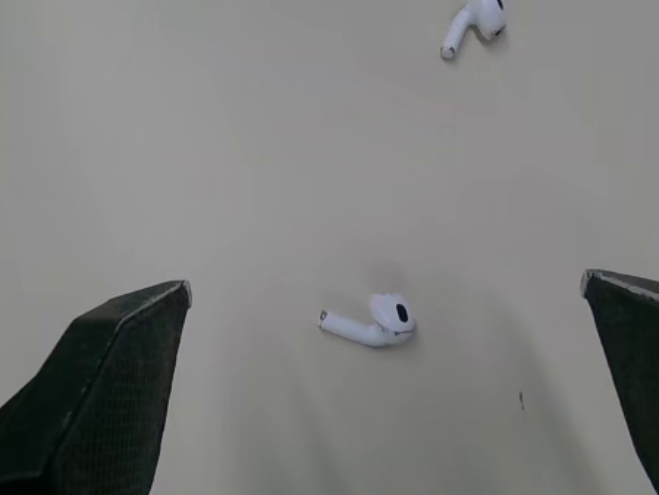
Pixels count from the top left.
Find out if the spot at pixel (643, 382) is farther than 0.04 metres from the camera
Yes.

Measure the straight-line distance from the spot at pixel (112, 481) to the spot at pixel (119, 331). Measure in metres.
0.018 metres.

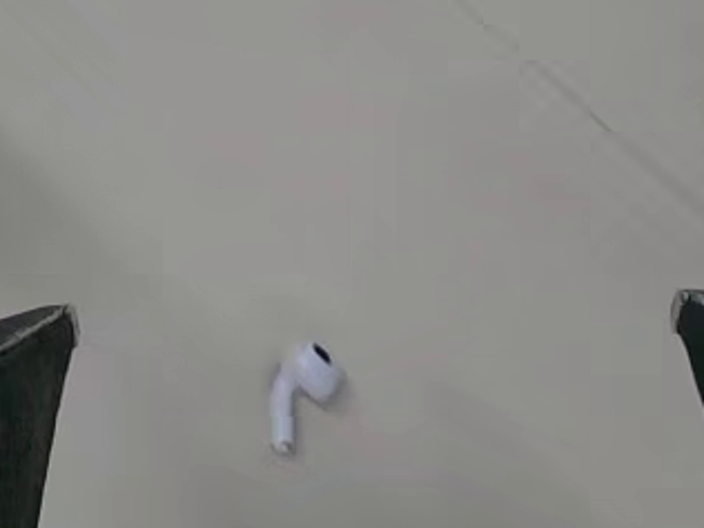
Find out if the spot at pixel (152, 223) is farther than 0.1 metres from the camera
Yes.

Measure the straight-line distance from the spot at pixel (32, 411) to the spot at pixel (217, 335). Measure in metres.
0.156 metres.

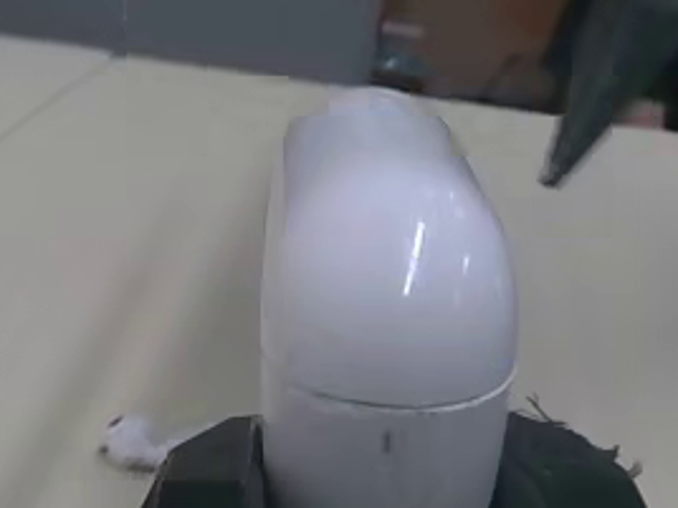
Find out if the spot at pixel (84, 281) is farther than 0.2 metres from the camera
Yes.

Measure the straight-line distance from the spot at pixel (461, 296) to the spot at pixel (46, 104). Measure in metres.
0.489 metres.

